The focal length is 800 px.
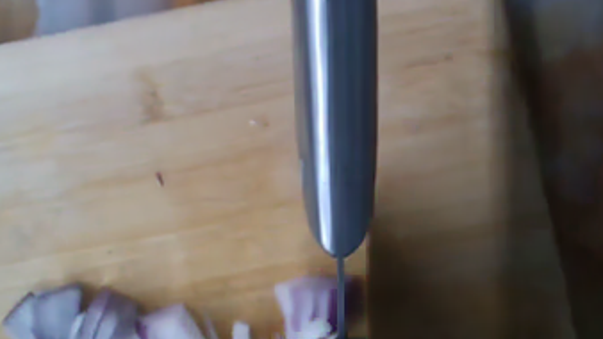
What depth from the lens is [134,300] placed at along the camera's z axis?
0.30m

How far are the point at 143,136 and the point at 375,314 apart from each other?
105 millimetres

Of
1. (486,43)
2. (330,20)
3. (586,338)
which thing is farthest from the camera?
(586,338)

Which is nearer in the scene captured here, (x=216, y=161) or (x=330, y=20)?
(x=330, y=20)

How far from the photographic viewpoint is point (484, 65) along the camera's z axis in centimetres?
28.1

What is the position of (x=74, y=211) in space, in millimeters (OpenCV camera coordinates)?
(-82, 15, 299)

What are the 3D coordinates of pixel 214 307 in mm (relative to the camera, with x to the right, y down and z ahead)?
(-31, 50, 297)

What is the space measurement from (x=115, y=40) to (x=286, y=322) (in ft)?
0.39

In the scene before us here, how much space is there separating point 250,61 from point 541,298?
134 mm

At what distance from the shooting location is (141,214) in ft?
0.97

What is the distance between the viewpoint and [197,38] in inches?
11.45

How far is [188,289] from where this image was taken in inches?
11.70

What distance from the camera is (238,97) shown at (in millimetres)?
291

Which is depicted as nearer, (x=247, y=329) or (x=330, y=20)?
(x=330, y=20)

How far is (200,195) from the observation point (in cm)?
29.4

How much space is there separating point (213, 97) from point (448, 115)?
0.09 metres

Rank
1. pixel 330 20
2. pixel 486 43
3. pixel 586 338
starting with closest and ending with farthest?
1. pixel 330 20
2. pixel 486 43
3. pixel 586 338

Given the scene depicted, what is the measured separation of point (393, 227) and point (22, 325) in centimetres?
13.7

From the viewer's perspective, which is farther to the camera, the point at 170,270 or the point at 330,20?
the point at 170,270

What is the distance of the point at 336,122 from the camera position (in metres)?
0.15

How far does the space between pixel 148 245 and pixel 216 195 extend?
0.03 meters

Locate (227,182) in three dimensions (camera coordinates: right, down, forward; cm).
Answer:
(-2.7, 0.5, 29.3)

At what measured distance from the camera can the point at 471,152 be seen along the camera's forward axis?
0.28 meters
